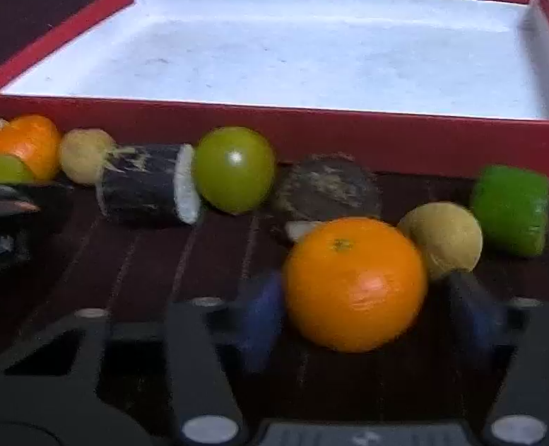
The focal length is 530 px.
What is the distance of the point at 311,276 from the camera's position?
0.432 ft

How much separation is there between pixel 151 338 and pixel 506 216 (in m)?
0.124

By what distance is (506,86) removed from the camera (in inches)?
10.44

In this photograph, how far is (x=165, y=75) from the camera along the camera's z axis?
1.045 feet

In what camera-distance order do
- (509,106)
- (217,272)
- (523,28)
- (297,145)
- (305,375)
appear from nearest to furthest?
1. (305,375)
2. (217,272)
3. (297,145)
4. (509,106)
5. (523,28)

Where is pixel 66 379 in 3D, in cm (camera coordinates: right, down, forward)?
(-3.1, 2.3, 7.1)

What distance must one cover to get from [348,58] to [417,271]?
0.683 feet

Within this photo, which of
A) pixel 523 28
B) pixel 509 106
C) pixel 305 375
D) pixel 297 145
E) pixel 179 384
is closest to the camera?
pixel 179 384

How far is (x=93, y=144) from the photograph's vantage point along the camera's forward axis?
0.228 m

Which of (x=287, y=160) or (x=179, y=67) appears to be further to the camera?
(x=179, y=67)

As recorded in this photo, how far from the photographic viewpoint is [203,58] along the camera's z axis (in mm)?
333

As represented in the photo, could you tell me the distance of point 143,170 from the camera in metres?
0.197

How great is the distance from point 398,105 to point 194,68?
0.446ft

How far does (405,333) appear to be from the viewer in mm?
157

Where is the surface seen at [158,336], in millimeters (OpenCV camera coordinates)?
(-21, 20, 92)

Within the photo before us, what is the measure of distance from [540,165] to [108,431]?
19.0 centimetres

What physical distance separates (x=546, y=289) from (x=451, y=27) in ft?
0.777

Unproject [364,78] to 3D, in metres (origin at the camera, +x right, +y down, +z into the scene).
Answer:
(0.050, -0.081, 0.285)

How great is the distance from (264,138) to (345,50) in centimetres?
13.1

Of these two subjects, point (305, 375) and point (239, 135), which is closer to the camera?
point (305, 375)

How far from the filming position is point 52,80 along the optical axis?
12.64 inches

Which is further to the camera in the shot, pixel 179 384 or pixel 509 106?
pixel 509 106

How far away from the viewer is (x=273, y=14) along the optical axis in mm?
374
